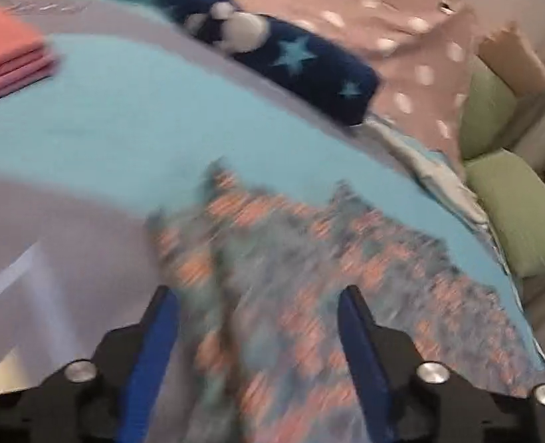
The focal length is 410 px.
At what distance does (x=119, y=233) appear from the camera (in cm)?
23.5

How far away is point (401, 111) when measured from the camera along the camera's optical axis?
1139 millimetres

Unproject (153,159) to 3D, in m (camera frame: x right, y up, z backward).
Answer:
(-0.089, 0.046, -0.297)

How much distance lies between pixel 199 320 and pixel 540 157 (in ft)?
5.66

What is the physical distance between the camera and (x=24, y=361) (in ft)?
0.51

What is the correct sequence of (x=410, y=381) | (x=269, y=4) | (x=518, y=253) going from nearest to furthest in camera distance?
(x=410, y=381) → (x=269, y=4) → (x=518, y=253)

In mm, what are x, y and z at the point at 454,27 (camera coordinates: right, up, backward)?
(668, 687, -1270)

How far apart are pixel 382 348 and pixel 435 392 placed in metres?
0.02

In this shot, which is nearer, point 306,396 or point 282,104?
point 306,396

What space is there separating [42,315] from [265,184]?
22.4cm

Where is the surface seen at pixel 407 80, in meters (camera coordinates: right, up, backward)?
(0.432, 0.439, -1.199)

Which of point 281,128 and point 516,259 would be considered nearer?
point 281,128

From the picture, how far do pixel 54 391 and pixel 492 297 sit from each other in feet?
1.78

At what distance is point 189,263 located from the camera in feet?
0.80

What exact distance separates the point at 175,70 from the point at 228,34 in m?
0.18

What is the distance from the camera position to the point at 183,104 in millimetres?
372

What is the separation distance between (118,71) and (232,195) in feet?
0.57

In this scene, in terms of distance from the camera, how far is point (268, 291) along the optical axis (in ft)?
0.88

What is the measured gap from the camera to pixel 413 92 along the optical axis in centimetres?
120.9

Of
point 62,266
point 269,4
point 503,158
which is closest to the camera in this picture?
point 62,266

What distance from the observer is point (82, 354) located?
174mm

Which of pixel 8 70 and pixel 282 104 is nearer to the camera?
pixel 8 70

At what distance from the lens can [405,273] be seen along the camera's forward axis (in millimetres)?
404
